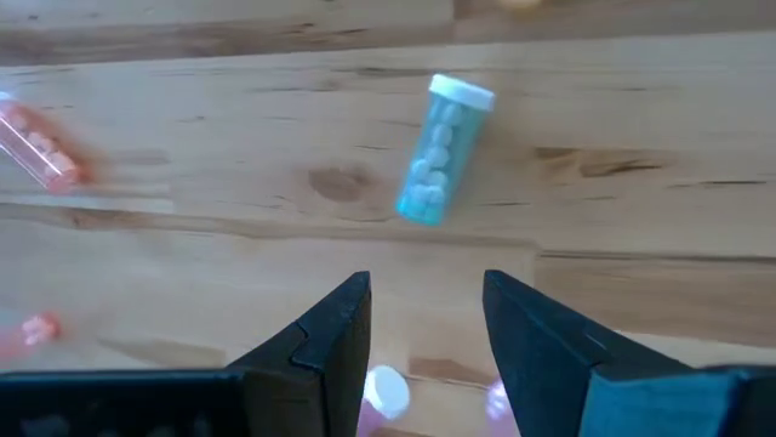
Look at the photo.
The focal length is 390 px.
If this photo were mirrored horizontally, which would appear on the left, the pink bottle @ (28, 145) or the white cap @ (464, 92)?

the white cap

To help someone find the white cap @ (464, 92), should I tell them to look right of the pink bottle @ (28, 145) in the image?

yes

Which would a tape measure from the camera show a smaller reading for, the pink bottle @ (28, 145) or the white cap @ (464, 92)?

the white cap

